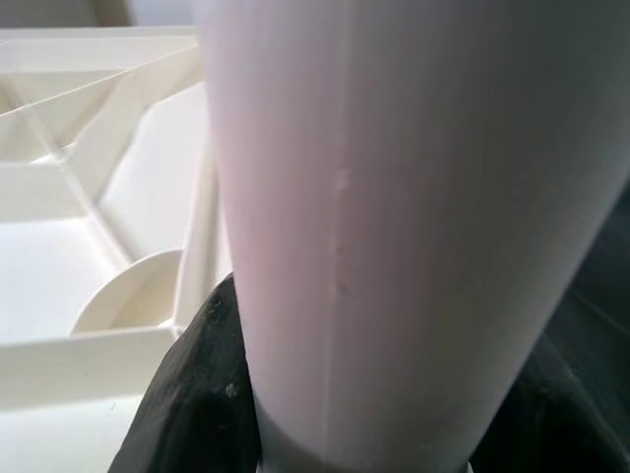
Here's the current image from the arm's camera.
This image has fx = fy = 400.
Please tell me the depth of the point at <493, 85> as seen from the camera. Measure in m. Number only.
0.040
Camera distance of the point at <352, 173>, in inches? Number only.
1.8
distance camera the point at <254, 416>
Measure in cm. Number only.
6.1
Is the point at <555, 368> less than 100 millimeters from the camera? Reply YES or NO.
YES
